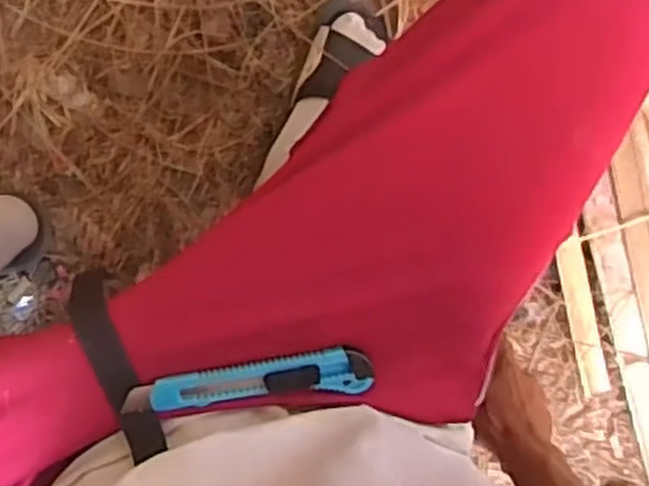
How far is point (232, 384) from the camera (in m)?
0.510
